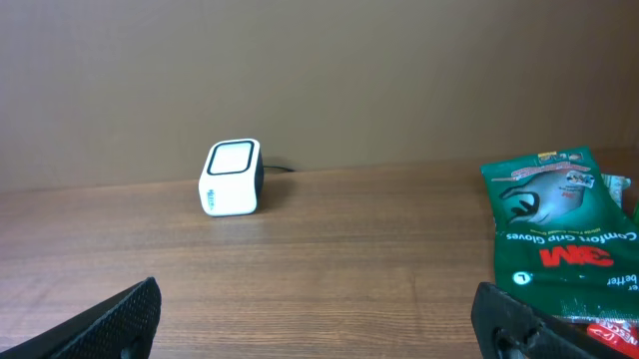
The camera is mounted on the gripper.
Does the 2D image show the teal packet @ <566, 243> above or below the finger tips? above
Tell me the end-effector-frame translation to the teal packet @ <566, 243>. 267 mm to the right; 135 mm down; 214 mm forward
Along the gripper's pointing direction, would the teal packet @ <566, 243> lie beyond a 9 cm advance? yes
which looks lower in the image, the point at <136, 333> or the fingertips the point at <136, 333>
